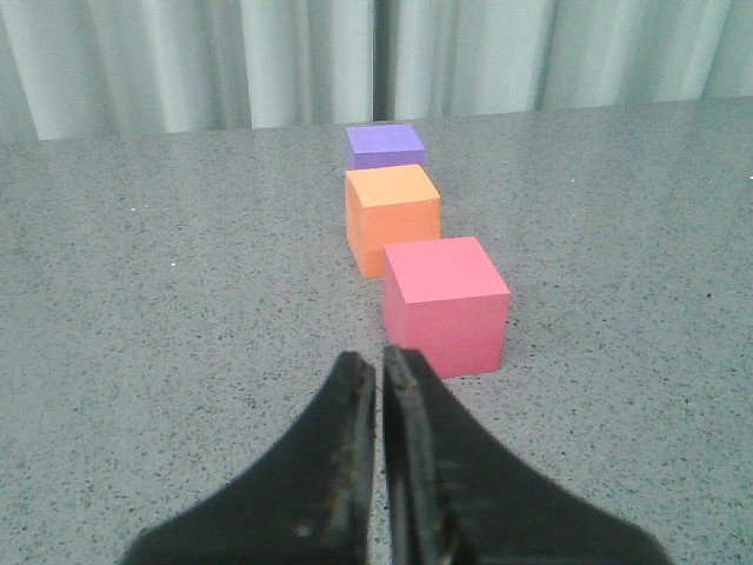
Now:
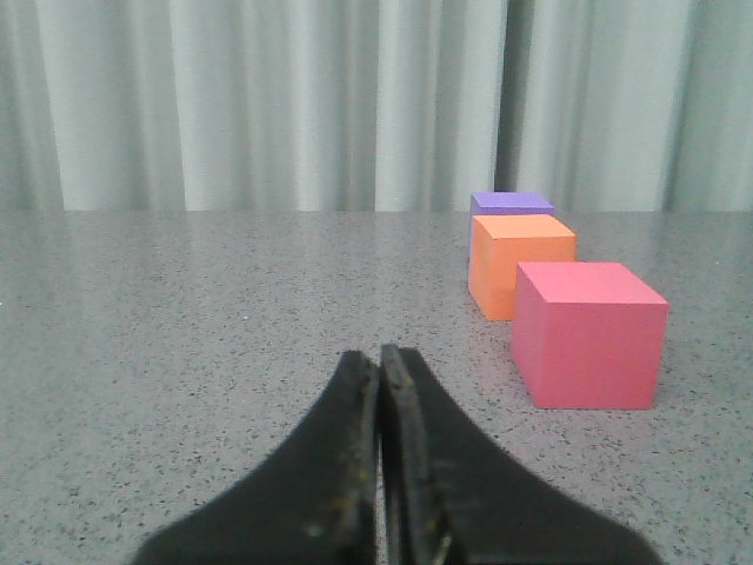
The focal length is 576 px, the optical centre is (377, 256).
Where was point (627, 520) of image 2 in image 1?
hidden
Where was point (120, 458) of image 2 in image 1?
[14, 498]
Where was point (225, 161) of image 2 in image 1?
[73, 82]
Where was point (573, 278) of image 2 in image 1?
[432, 265]
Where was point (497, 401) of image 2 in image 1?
hidden
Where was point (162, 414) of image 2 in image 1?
[49, 439]
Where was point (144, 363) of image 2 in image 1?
[20, 374]
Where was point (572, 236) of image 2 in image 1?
[438, 197]
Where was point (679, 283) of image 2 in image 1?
[537, 210]
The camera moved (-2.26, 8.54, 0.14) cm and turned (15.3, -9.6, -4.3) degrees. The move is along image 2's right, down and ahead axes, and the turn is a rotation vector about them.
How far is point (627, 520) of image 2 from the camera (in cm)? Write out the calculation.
In image 1: hidden, so can't triangulate
Depth by eye ≈ 22.8 cm
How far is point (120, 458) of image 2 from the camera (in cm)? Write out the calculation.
In image 1: (14, 498)
Lens distortion: small
With the camera's turn undone = (14, 498) rotated by (-15.3, 9.6, 4.3) degrees = (72, 643)
Parallax in y = 643 - 458 = 185 px
Pixels from centre = 643 - 256 = 387 px
Depth = (focal length * move down - pixels from centre * move ahead) / parallax = (576 * 8.54 - 387 * 0.14) / 185 = (4919.04 - 54.18) / 185 = 4864.86 / 185 = 26.3 cm
